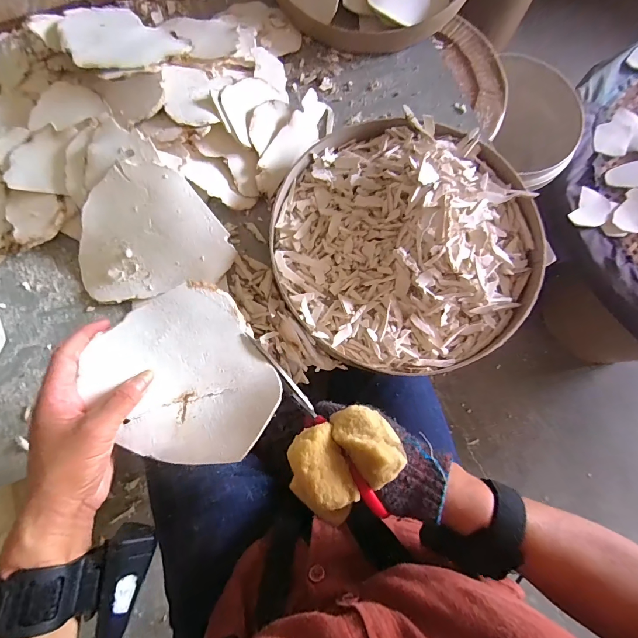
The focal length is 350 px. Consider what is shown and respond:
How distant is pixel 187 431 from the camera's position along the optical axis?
0.959ft

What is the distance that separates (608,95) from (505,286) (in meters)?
0.71

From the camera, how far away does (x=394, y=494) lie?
0.890 feet

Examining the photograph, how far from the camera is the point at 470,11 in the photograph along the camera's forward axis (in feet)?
3.12

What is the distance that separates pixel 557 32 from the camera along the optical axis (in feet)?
3.22

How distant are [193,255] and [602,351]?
1025 mm

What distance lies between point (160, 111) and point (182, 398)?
0.33 meters

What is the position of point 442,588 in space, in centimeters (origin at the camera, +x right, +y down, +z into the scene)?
(8.0, 17.4, 22.8)

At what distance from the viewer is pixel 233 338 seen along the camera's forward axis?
312 millimetres

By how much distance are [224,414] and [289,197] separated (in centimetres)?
26.6

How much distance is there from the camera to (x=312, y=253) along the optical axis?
0.41 meters

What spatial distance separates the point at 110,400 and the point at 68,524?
0.08 metres

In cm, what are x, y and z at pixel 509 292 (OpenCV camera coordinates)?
(21.5, -3.0, 39.9)

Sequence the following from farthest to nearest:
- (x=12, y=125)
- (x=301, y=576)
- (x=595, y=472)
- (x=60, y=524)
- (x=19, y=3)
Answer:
1. (x=595, y=472)
2. (x=19, y=3)
3. (x=12, y=125)
4. (x=301, y=576)
5. (x=60, y=524)

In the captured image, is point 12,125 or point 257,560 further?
point 12,125

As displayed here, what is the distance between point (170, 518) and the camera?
42.8 centimetres

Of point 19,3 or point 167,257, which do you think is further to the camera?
point 19,3

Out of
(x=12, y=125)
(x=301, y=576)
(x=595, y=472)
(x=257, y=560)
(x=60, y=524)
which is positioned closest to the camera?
(x=60, y=524)

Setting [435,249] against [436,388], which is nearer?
[435,249]

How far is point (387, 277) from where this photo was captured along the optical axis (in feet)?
1.30

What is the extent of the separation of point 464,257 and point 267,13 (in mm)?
449

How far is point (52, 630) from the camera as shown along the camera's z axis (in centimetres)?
22.4

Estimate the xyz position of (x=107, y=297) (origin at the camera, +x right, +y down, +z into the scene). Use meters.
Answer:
(-0.245, -0.025, 0.410)
